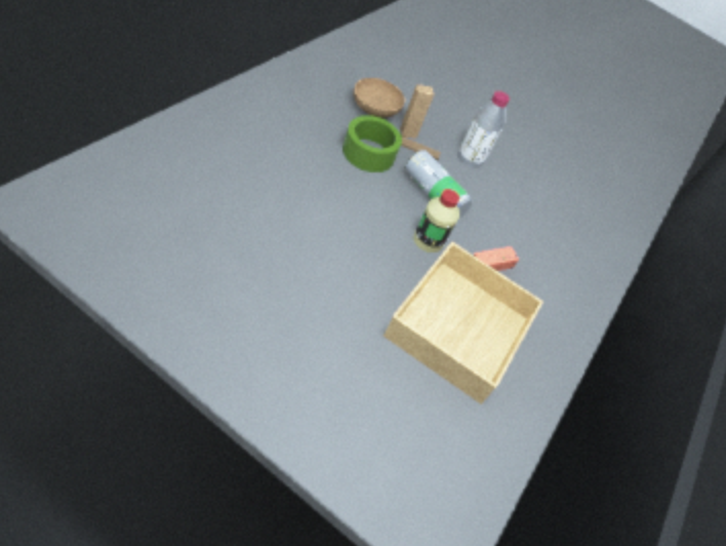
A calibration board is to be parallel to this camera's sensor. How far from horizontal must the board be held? 40 deg
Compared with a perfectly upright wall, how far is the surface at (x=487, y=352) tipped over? 90 deg
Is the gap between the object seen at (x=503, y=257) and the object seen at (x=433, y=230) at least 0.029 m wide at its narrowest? Yes
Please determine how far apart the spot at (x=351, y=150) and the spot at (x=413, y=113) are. 0.153 m
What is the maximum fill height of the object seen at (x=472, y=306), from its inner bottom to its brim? 0.049 m
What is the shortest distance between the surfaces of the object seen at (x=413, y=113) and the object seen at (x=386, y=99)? 0.018 m
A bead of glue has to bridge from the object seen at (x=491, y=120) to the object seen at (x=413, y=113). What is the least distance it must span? 0.087 m
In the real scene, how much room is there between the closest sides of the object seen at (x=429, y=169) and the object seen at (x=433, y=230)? 0.030 m
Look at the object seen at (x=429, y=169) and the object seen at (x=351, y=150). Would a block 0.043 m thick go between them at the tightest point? No
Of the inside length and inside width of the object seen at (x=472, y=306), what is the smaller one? 0.163 m
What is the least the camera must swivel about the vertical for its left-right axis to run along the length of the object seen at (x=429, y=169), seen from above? 53 deg
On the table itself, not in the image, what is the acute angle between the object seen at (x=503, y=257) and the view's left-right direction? 22 deg
